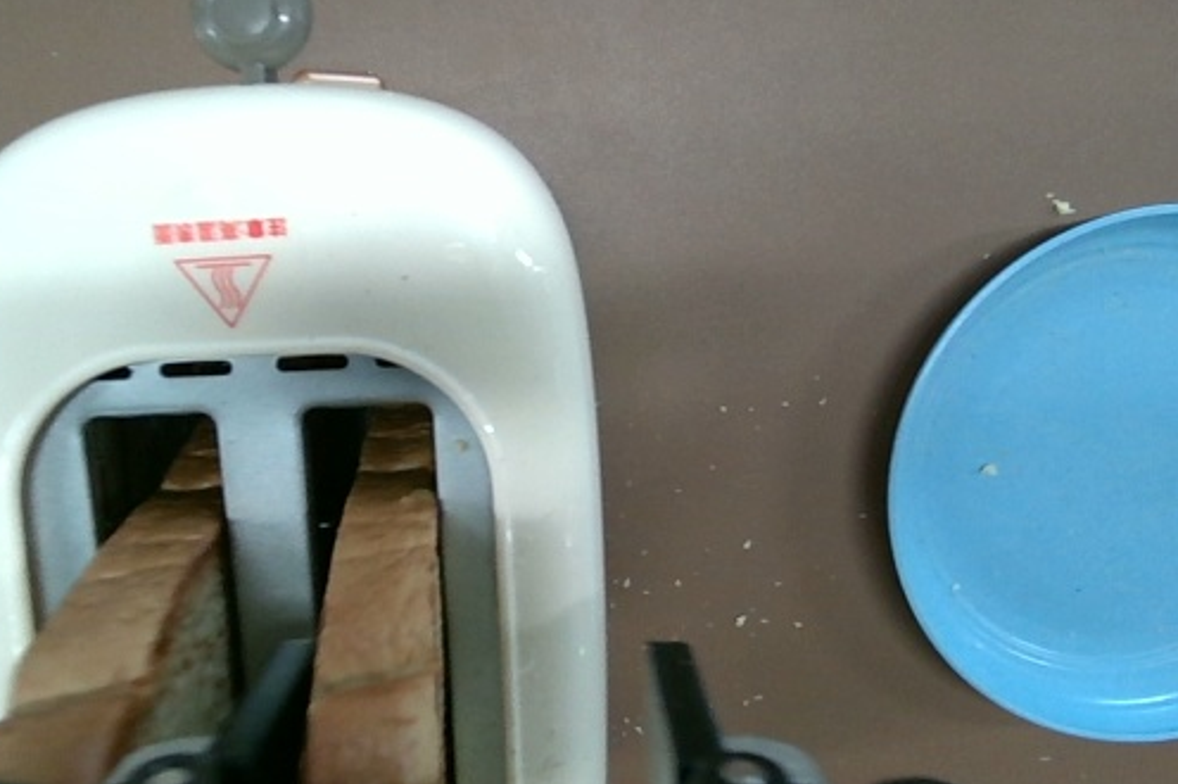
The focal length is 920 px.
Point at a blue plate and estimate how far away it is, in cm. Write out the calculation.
Position in the image: (1105, 471)
Endpoints: (1091, 222), (1091, 737)
Apparent size = 737 - 222 = 515 px
True size ≈ 19.1 cm
Distance from the camera = focal length · true size / apparent size = 920 · 19.1 / 515 = 34.1 cm
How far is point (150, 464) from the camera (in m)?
0.192
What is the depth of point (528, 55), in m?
0.319
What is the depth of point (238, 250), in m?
0.164
